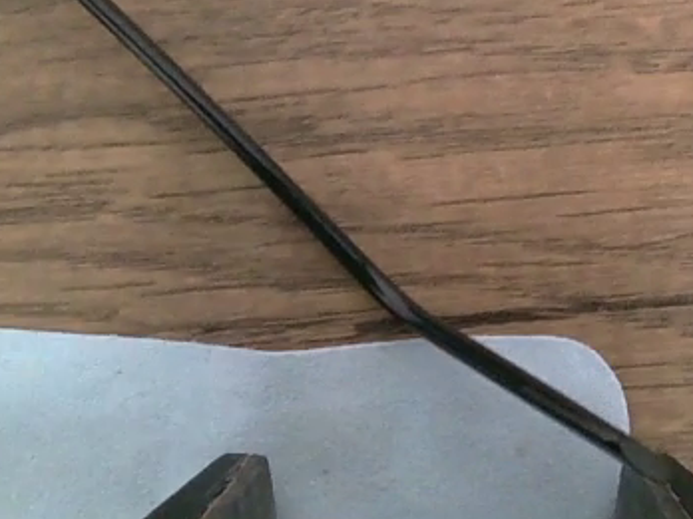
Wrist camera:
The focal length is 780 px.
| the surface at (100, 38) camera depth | 4.5 in |
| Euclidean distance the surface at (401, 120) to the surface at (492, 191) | 0.6 in |
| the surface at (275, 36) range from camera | 4.3 in |
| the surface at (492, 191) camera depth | 4.0 in |
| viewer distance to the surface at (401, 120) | 4.1 in |
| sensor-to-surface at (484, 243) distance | 4.0 in |
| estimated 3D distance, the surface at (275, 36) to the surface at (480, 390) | 2.2 in |
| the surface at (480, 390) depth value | 4.0 in |
